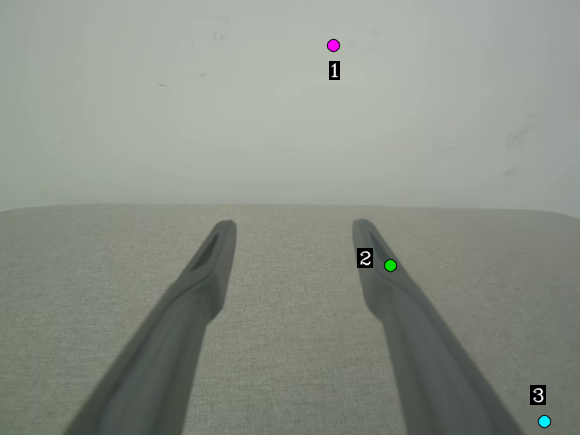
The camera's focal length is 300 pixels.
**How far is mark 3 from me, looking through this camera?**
20.5 centimetres

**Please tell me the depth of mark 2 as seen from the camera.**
8.1 centimetres

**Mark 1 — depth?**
55.9 centimetres

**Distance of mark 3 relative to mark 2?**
24.6 centimetres

